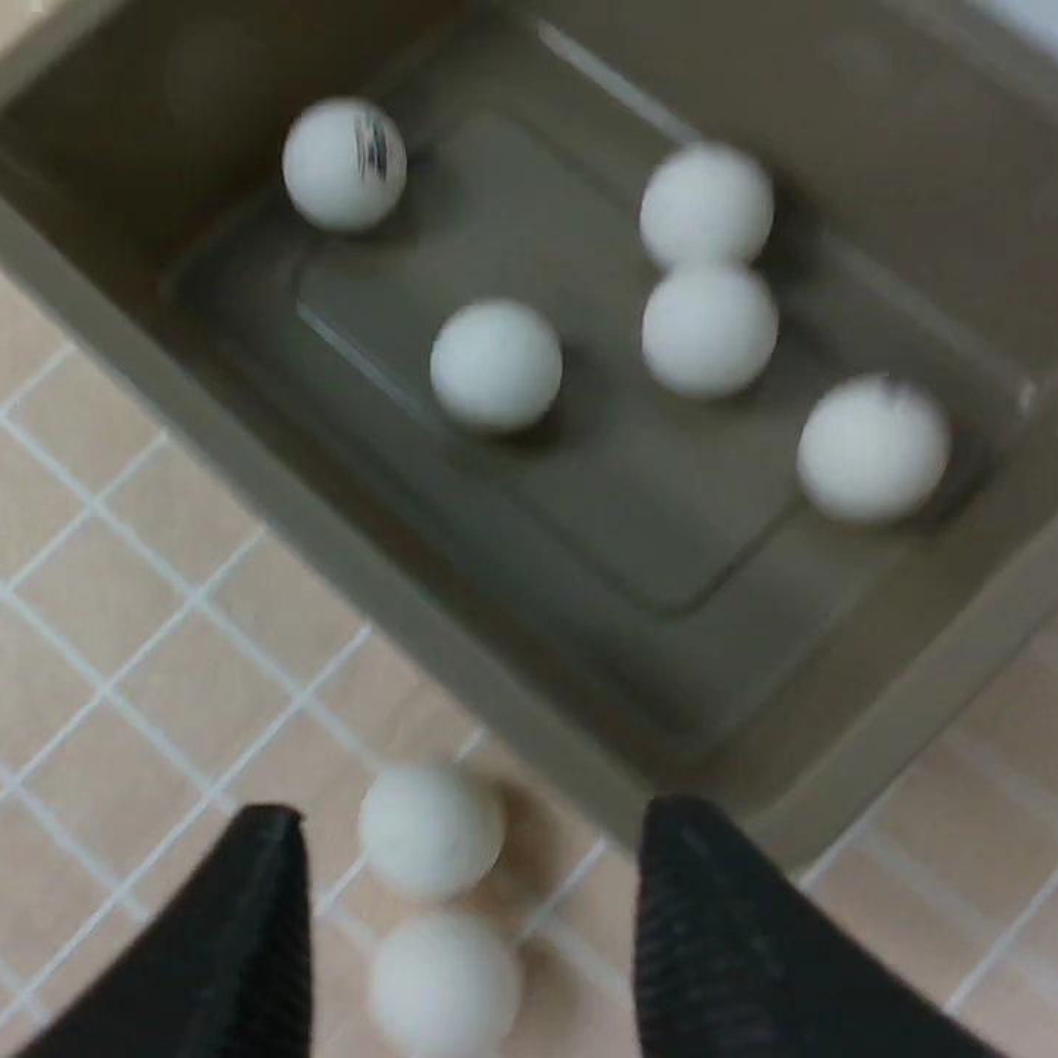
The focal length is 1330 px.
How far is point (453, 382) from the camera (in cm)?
39.2
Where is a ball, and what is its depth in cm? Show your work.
Pixel: (875, 438)
Edges: (856, 521), (892, 379)
Span in pixels = sqrt((892 - 856)**2 + (521 - 379)**2) = 146 px
True span ~ 4.1 cm
Distance = focal length * true span / span in pixels = 1330 * 4.1 / 146 = 37.3 cm
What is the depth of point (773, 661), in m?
0.390
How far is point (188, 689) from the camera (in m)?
0.408
